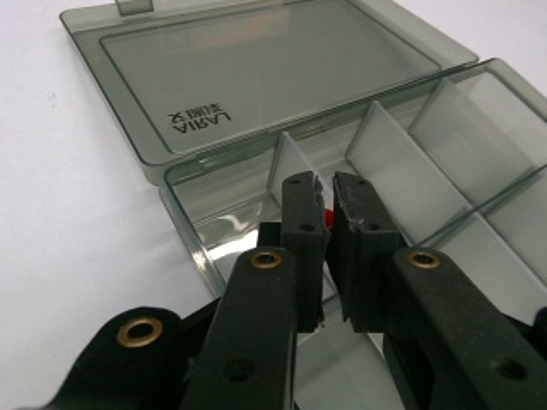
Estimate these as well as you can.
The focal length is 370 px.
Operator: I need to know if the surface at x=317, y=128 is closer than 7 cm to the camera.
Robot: No.
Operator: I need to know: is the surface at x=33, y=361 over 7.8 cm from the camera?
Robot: Yes.
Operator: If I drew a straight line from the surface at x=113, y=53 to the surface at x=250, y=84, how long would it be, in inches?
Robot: Approximately 2.9 in.
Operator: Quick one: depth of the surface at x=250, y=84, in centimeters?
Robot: Approximately 21.0 cm.
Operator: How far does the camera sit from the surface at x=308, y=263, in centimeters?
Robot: Approximately 7.6 cm.
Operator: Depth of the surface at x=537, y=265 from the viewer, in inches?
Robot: Approximately 6.8 in.
